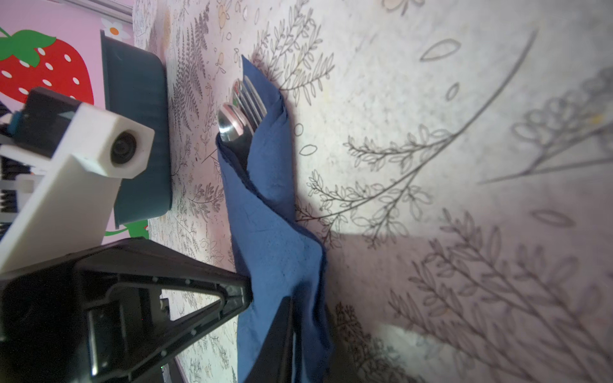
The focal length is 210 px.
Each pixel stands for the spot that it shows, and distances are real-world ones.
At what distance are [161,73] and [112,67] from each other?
54 millimetres

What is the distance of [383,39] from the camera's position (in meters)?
0.07

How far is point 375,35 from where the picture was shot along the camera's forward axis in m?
0.07

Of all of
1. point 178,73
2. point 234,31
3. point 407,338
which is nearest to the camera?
point 407,338

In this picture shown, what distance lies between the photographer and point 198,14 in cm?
19.2

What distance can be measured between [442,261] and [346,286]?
3.8 centimetres

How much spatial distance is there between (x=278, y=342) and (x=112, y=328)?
9.5 cm

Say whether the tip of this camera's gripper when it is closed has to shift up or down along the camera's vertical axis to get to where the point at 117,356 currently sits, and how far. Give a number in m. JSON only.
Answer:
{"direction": "down", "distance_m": 0.028}

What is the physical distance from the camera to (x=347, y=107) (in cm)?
8.1

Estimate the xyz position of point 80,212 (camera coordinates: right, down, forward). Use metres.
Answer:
(-0.126, 0.013, 0.121)

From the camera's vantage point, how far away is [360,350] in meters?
0.08

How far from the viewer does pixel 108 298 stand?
0.335 feet

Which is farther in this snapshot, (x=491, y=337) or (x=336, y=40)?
(x=336, y=40)

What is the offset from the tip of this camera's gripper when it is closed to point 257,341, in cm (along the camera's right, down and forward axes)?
(-2.6, 3.5, 3.3)

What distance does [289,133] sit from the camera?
0.338 ft

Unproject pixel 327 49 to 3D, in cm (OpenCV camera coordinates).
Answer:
(1.0, -5.2, 8.6)

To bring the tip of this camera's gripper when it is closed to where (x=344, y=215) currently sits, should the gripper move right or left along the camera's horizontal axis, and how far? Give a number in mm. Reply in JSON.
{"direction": "right", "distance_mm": 17}

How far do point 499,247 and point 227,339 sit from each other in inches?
8.17

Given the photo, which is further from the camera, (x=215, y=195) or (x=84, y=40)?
(x=84, y=40)

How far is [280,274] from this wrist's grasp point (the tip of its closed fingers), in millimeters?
18

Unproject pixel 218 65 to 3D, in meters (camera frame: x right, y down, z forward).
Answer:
(-0.065, -0.088, 0.167)

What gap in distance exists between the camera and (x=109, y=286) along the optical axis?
0.337ft

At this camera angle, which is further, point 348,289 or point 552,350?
point 348,289

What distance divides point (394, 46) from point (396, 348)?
9.1 centimetres

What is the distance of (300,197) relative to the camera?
10.3 cm

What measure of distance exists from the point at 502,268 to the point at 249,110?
119 millimetres

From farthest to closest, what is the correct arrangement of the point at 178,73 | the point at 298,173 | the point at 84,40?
the point at 84,40, the point at 178,73, the point at 298,173
